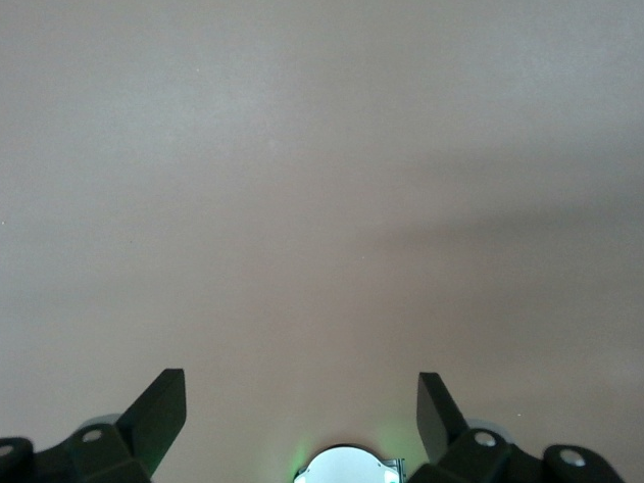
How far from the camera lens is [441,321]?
2.000ft

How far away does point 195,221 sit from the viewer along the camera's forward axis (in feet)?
1.92

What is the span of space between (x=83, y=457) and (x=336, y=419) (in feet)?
2.07

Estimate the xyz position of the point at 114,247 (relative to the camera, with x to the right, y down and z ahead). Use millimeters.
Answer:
(-315, 9, 603)

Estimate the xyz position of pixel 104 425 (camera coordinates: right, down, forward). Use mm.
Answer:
(-60, 51, 109)

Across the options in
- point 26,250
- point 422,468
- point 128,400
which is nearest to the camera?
point 422,468

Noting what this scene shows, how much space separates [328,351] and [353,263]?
0.506 ft

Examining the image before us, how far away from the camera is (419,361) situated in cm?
63.1

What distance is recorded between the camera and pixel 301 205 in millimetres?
572

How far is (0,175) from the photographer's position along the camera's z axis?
0.58 meters

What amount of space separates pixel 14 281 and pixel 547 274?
0.82 meters

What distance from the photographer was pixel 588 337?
60.6 centimetres

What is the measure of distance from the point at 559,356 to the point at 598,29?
18.44 inches

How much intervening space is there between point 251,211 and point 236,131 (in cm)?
11.4

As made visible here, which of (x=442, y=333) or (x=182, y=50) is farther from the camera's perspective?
(x=442, y=333)

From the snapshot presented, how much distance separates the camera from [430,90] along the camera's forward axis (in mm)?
523

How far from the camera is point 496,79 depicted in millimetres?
515

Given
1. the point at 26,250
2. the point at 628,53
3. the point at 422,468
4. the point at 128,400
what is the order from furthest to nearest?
1. the point at 128,400
2. the point at 26,250
3. the point at 628,53
4. the point at 422,468

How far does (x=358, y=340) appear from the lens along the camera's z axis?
0.63 metres

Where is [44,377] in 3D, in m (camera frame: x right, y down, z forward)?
(-0.473, 0.231, 0.671)

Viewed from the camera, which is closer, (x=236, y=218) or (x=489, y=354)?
(x=236, y=218)

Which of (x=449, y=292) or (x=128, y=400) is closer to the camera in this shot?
(x=449, y=292)

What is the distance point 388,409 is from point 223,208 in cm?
42.5
